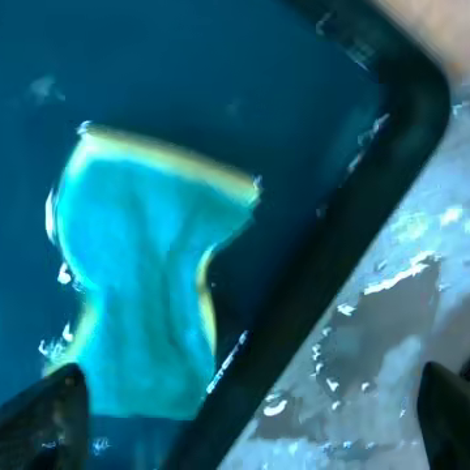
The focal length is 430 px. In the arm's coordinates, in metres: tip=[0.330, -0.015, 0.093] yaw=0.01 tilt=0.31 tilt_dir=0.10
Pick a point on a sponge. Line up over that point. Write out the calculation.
Sponge: pixel (142, 300)
Spot straight below the gripper: (191, 247)
Offset right in the picture ≈ -0.020 m
Offset up in the picture ≈ -0.021 m
Picture right, in the arm's axes = (cos(yaw), sin(yaw)) = (cos(0.01), sin(0.01)) = (1.000, 0.010)
Picture up, in the arm's axes = (-sin(yaw), cos(yaw)) = (-0.010, 1.000)
Move = offset right × picture right + offset up × picture up = -0.020 × (1.000, 0.010) + (-0.021) × (-0.010, 1.000) = (-0.020, -0.021) m
Goal = tip + move = (0.330, -0.015) + (-0.020, -0.021) = (0.310, -0.036) m
Distance to move = √((-0.020)² + (-0.021)²) = 0.029 m
Already lined up (within 0.02 m)? 0.029 ≥ 0.02, so no
